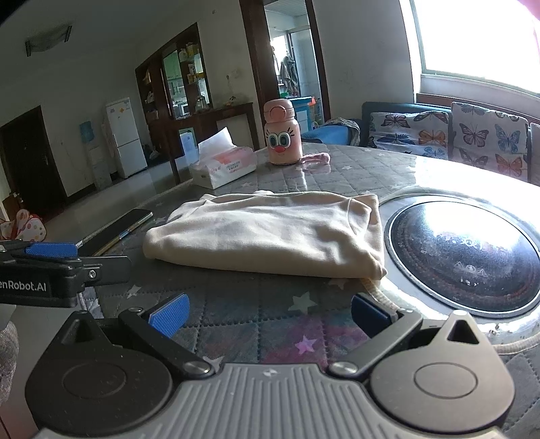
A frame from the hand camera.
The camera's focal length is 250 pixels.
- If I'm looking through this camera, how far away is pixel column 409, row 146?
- The depth is 55.9 in.
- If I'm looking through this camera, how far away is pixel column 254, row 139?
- The depth is 111.0 in.
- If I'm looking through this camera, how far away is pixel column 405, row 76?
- The depth is 57.8 in.
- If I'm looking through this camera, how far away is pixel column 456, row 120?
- The depth is 48.0 in.
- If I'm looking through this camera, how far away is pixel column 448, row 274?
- The depth is 8.3 in.
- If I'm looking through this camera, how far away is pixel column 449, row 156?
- The depth is 52.0 in.
